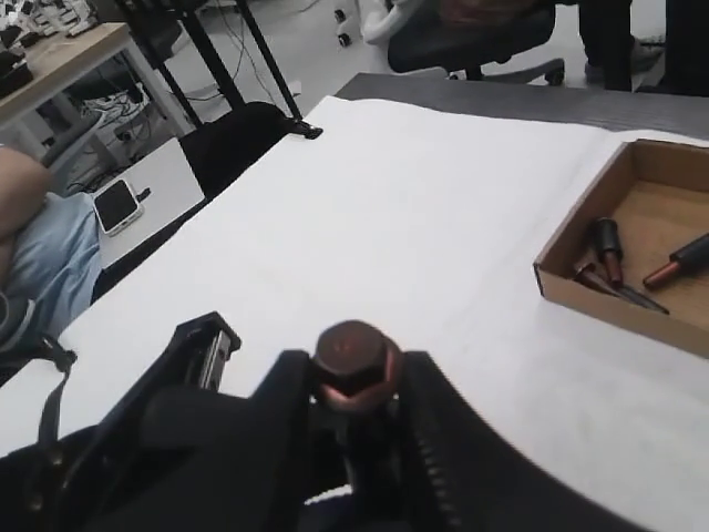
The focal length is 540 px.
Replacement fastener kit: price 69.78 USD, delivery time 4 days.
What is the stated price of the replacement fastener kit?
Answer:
The stated price of the replacement fastener kit is 69.78 USD.
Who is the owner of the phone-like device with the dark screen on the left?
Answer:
The owner of the device cannot be determined from the photo.
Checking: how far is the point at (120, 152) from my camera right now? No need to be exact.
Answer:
approx. 284 centimeters
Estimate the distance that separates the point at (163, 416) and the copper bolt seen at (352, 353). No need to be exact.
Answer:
approx. 8 centimeters
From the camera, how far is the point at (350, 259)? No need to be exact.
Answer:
approx. 54 centimeters
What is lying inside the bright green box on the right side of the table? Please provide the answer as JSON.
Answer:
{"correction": "The box on the right is brown, not bright green.", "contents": "several dark and copper-coloured elongated pieces"}
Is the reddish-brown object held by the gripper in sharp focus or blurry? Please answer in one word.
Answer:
Blurry
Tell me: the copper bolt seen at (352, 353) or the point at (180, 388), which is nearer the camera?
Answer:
the copper bolt seen at (352, 353)
